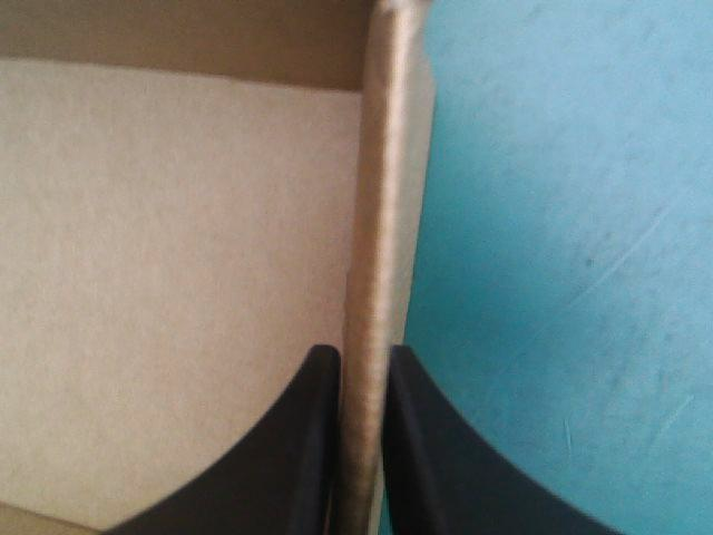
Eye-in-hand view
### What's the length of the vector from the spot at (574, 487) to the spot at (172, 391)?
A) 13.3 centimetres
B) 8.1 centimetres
A)

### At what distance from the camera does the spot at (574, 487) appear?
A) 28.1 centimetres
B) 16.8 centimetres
B)

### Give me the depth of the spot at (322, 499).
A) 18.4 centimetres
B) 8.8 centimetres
B)

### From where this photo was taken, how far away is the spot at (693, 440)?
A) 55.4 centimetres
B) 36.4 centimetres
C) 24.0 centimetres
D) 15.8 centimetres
D)

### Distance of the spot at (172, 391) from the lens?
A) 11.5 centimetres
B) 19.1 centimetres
B)

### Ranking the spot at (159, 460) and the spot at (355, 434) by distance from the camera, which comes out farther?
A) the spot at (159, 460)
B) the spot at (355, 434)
A)

